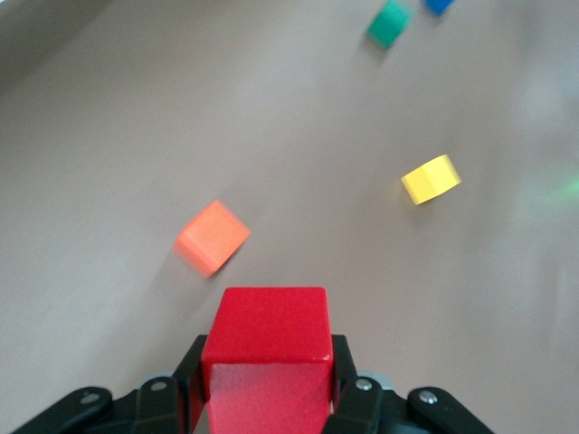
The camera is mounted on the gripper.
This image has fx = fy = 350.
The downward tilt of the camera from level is 59°.
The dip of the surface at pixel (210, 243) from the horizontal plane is 1°.
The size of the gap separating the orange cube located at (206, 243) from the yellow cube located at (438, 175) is 0.29 m.
